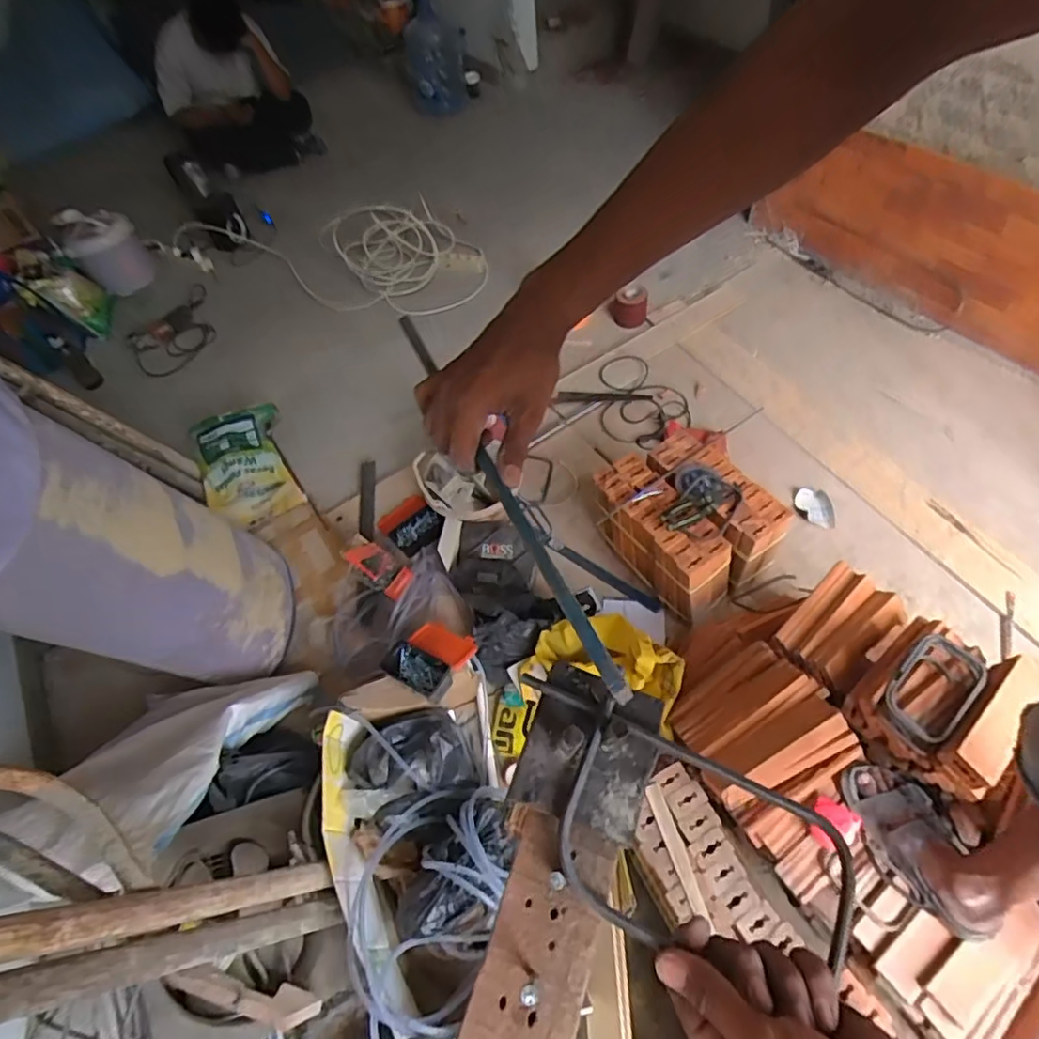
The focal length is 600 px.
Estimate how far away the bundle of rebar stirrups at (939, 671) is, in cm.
95.1
